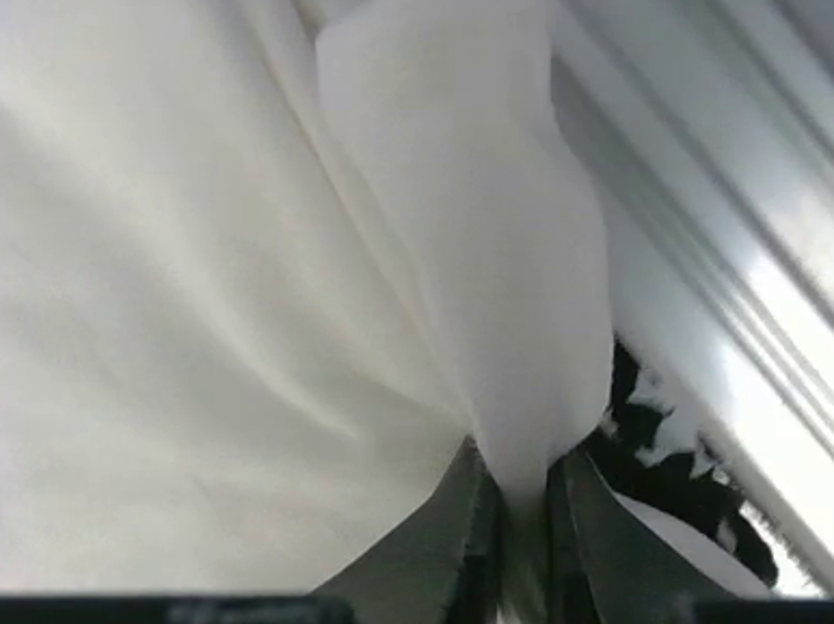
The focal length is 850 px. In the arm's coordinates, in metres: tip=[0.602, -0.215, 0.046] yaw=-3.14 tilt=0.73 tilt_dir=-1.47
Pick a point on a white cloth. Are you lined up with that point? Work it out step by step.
White cloth: pixel (219, 221)
Where the gripper would land, going straight down: (523, 454)
Offset right in the picture ≈ -0.055 m
Offset up in the picture ≈ 0.041 m
Picture right, in the arm's axes = (cos(yaw), sin(yaw)) = (cos(-3.14), sin(-3.14)) = (-1.000, -0.002)
Picture up, in the arm's axes = (-sin(yaw), cos(yaw)) = (0.002, -1.000)
Move = offset right × picture right + offset up × picture up = -0.055 × (-1.000, -0.002) + 0.041 × (0.002, -1.000) = (0.055, -0.041) m
Goal = tip + move = (0.602, -0.215) + (0.055, -0.041) = (0.657, -0.256) m
Distance to move = √(0.055² + (-0.041)²) = 0.069 m
Lined up (within 0.02 m)? 0.069 ≥ 0.02, so no
